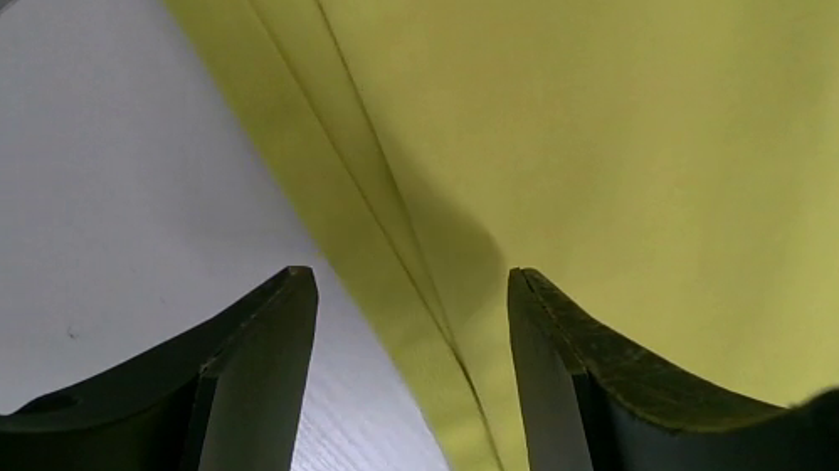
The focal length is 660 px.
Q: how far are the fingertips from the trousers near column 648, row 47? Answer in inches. 3.0
